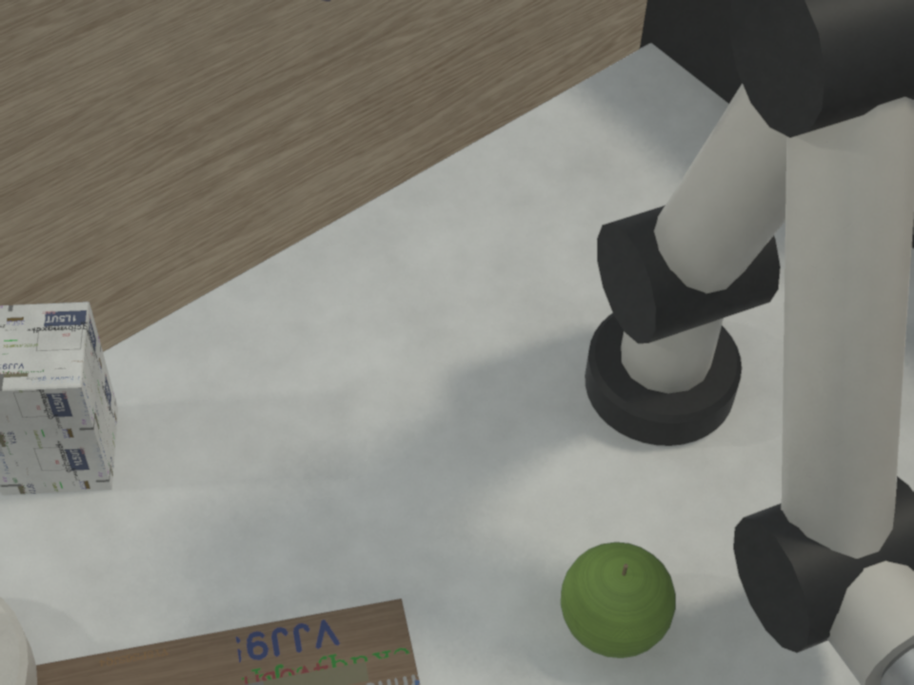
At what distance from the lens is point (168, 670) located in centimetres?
90.9

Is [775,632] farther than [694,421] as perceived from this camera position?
No

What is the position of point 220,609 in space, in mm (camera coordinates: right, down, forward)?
(-146, 165, 937)

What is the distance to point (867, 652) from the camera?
79.6 centimetres

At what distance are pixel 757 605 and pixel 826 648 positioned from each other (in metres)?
0.093

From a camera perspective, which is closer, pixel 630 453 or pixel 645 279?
pixel 645 279

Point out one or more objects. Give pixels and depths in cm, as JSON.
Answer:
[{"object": "box", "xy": [54, 401], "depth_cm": 90.4}]

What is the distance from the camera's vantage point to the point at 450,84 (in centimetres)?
257.8

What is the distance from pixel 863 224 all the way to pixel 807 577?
0.671 ft

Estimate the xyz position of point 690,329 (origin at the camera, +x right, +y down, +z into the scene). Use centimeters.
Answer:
(14.6, -0.8, 94.8)

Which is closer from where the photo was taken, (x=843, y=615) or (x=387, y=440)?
(x=843, y=615)

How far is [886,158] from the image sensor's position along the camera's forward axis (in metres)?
0.693

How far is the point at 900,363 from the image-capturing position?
2.502 ft

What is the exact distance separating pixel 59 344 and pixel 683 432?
0.403 meters

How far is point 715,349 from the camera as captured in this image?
1.024 m

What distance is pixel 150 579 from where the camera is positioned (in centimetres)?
94.8

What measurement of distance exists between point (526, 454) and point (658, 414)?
0.092 m

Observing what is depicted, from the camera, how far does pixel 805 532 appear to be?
81.4cm
